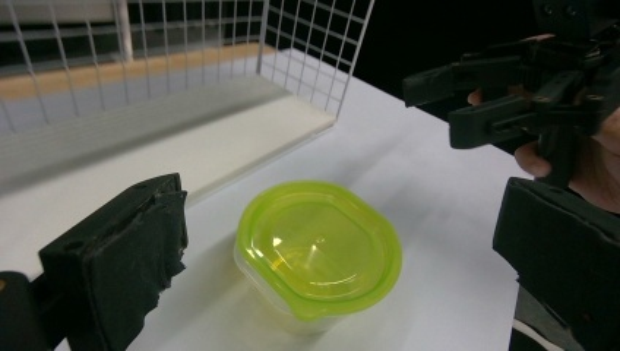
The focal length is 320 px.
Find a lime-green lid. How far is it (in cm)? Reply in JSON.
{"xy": [319, 244], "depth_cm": 21.3}
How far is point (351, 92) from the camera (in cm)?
55.8
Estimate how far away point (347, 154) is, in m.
0.40
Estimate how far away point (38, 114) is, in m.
0.31
